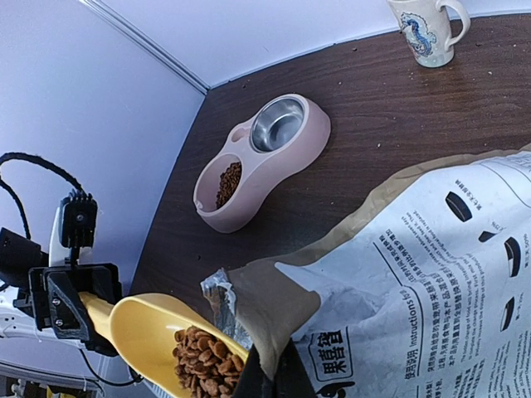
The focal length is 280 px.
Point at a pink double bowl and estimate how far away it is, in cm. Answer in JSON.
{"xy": [285, 157], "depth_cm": 45.5}
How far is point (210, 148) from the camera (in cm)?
69.1
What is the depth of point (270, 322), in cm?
8.5
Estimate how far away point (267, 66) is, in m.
0.70
